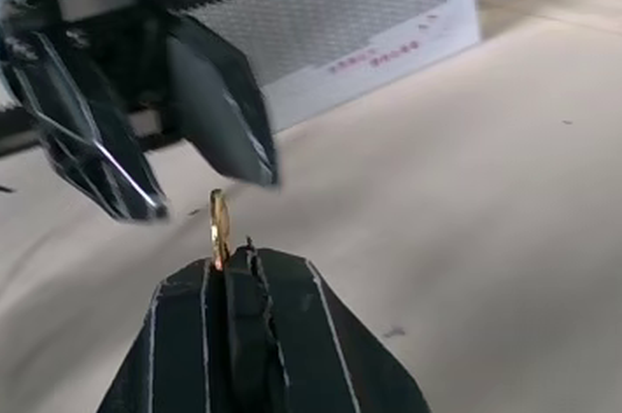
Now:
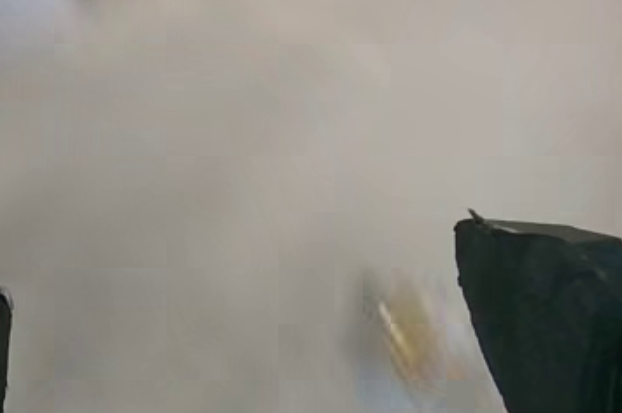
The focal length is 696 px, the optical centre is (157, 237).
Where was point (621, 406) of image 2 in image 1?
on the gripper
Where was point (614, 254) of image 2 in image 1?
on the gripper
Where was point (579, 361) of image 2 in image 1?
on the gripper
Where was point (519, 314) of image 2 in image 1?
on the gripper
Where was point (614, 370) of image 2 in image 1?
on the gripper
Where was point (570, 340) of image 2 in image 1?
on the gripper
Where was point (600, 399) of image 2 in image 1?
on the gripper
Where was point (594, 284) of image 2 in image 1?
on the gripper
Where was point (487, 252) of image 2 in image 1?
on the gripper
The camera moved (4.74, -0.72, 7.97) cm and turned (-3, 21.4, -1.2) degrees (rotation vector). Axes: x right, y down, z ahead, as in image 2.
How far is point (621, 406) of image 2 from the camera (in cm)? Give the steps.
Same point in image 1: it moves with the camera, so can't triangulate
Estimated depth ≈ 6.7 cm
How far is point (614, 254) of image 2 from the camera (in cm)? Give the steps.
Same point in image 1: it moves with the camera, so can't triangulate
Estimated depth ≈ 7.2 cm
